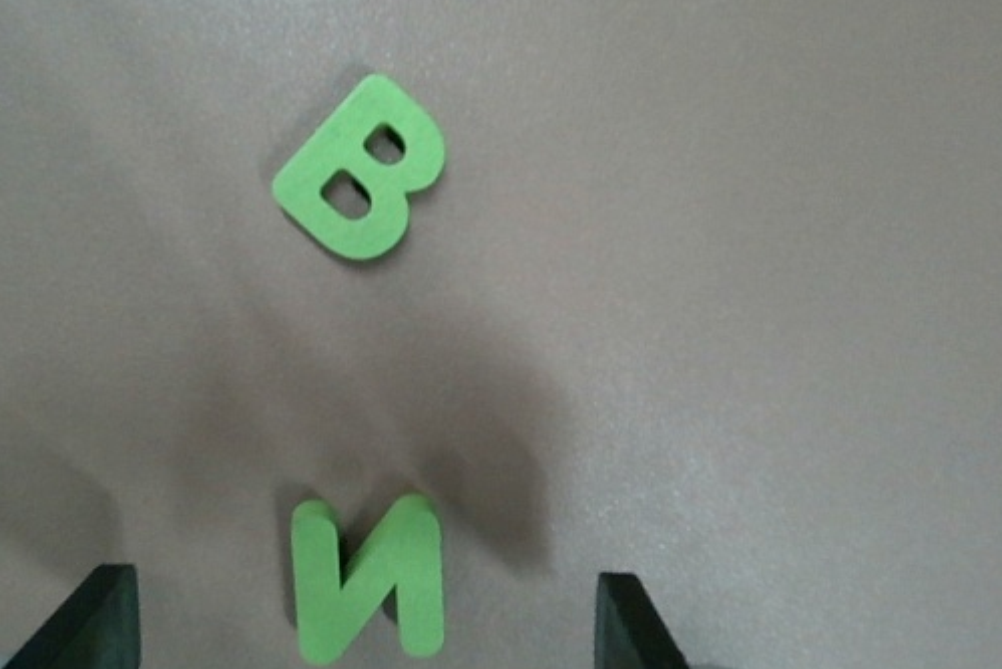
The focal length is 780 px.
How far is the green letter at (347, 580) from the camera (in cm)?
15.6
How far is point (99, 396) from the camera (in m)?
0.153
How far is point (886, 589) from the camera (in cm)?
17.3
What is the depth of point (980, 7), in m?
0.157
